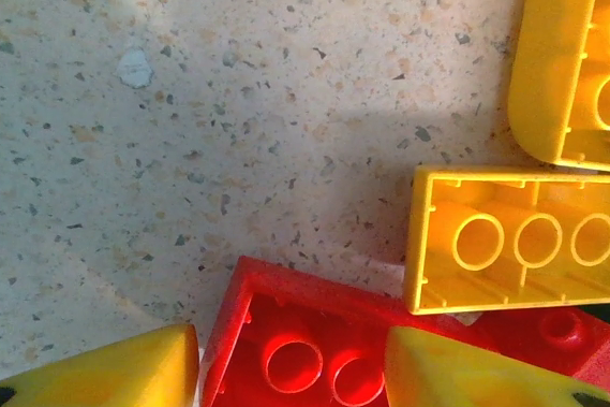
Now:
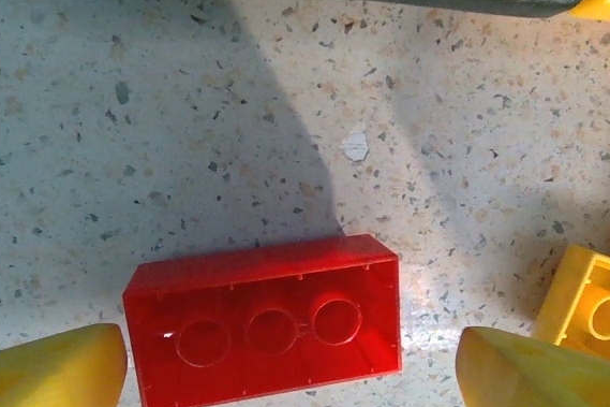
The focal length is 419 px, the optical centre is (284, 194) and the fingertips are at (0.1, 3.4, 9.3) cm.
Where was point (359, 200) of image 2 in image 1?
[155, 136]
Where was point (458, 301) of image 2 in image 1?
[315, 242]
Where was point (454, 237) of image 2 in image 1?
[291, 165]
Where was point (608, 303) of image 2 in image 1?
[473, 225]
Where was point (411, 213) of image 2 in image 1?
[227, 142]
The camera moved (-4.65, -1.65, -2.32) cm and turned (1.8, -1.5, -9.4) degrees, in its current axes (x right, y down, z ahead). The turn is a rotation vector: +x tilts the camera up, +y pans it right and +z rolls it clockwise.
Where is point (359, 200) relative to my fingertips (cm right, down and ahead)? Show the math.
Match in image 1: (155, 136)
Lens distortion: small
With the camera's turn undone = (155, 136) rotated by (-1.8, 1.5, 9.4) degrees = (177, 131)
Shift in x = 177 - 359 = -182 px
Pixels from centre = 177 - 284 = -107 px
Depth = (focal length * move right - pixels from centre * move ahead) / shift = (419 * (-4.65) - (-107) * (-2.32)) / (-182) = (-1948.35 - 248.24) / (-182) = -2196.59 / (-182) = 12.1 cm
Right of the camera = (x - centre x) * depth / focal length = (359 - 284) * 12.1 / 419 = 2.2 cm
Down from the camera = (y - centre y) * depth / focal length = (200 - 194) * 12.1 / 419 = 0.2 cm
Offset = (right, down, depth) - fingertips = (2.2, 0.2, 12.1) - (0.1, 3.4, 9.3) = (2.1, -3.2, 2.8) cm
Would the fingertips close on that exact spot? no
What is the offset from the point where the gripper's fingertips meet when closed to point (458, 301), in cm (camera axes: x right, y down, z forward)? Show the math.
Match in image 1: (315, 242)
Lens distortion: small
With the camera's turn undone = (315, 242) rotated by (-1.8, 1.5, 9.4) degrees = (317, 261)
Shift in x = 317 - 458 = -141 px
Pixels from centre = 317 - 284 = 33 px
Depth = (focal length * move right - pixels from centre * move ahead) / shift = (419 * (-4.65) - 33 * (-2.32)) / (-141) = (-1948.35 - (-76.56)) / (-141) = -1871.79 / (-141) = 13.3 cm
Right of the camera = (x - centre x) * depth / focal length = (458 - 284) * 13.3 / 419 = 5.5 cm
Down from the camera = (y - centre y) * depth / focal length = (301 - 194) * 13.3 / 419 = 3.4 cm
Offset = (right, down, depth) - fingertips = (5.5, 3.4, 13.3) - (0.1, 3.4, 9.3) = (5.4, 0.0, 4.0) cm
Would the fingertips close on that exact spot? no
